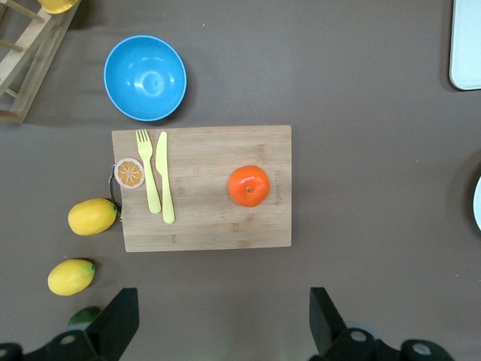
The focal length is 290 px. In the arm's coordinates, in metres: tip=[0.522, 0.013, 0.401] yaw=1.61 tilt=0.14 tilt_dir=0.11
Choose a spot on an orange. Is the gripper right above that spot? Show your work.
Orange: pixel (249, 184)
Going straight down, the gripper lands at: (234, 172)
Offset right in the image: about 0.025 m
Offset up in the image: about -0.015 m
Image right, in the arm's axes = (cos(yaw), sin(yaw)) = (cos(1.61), sin(1.61)) = (-0.039, 0.999)
Image up, in the arm's axes = (-sin(yaw), cos(yaw)) = (-0.999, -0.039)
Move = offset right * image right + offset up * image up = 0.025 * (-0.039, 0.999) + (-0.015) * (-0.999, -0.039) = (0.014, 0.026) m
Target = tip + move = (0.522, 0.013) + (0.014, 0.026) = (0.536, 0.039) m
Distance to move = sqrt(0.014^2 + 0.026^2) = 0.030 m
Lined up (within 0.02 m)? 0.030 >= 0.02, so no
